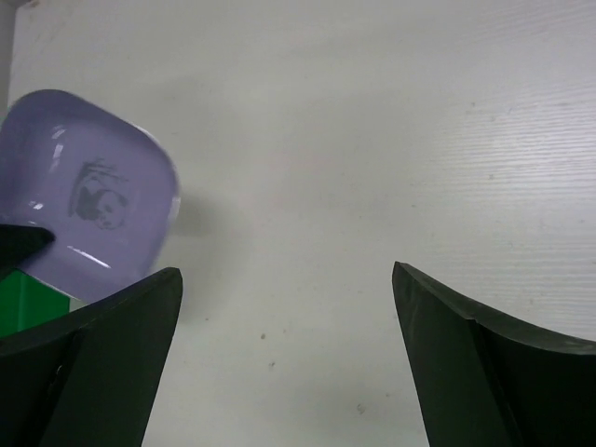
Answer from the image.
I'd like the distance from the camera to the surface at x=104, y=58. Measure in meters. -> I'd estimate 0.507 m.
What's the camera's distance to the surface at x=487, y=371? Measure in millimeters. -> 75 mm from the camera.
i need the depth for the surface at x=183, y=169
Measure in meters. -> About 0.416 m from the camera.
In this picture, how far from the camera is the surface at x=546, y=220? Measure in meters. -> It's 0.252 m away.
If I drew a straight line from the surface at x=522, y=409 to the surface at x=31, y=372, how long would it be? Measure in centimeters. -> Roughly 8.8 cm in a straight line.
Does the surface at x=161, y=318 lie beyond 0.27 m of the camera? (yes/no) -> No
